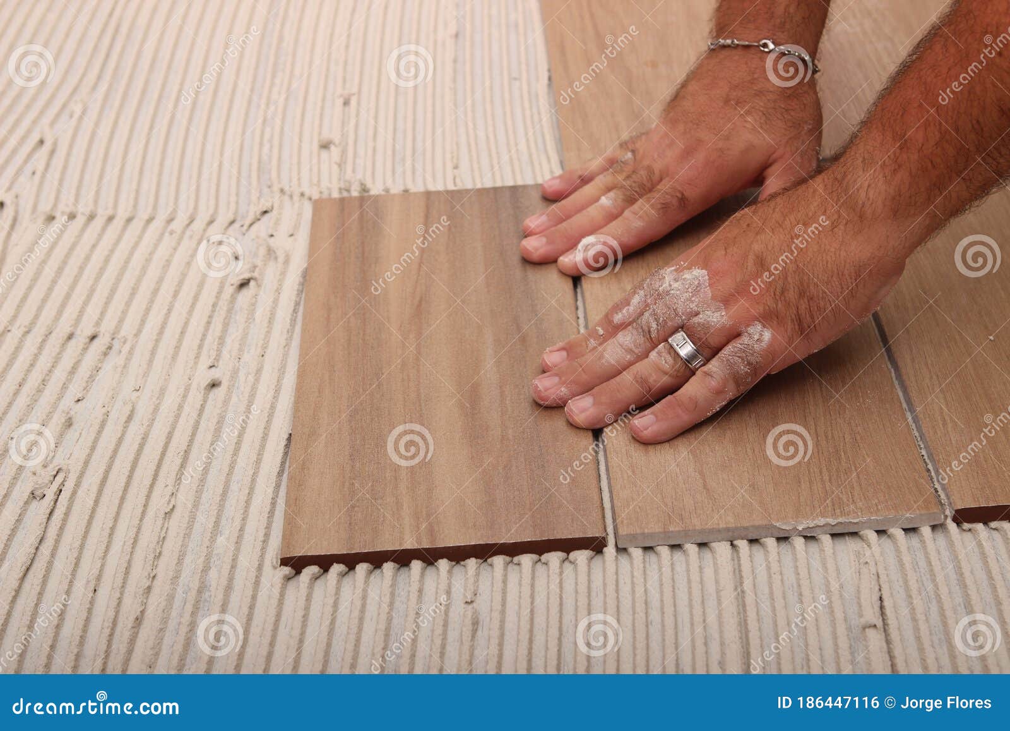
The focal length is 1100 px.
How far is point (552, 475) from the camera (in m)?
0.564
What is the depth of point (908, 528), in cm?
54.9
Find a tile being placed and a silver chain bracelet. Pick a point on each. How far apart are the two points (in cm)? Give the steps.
Tile being placed: pixel (432, 389), depth ≈ 59.8 cm
Silver chain bracelet: pixel (766, 48), depth ≈ 66.8 cm
Difference in the image plane ≈ 28.6 cm
Depth difference = 66.8 - 59.8 = 7.0 cm
Straight-line distance = sqrt(difference in the image plane^2 + depth difference^2) = sqrt(28.6^2 + 7.0^2) = 29.4 cm
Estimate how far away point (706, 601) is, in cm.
53.6
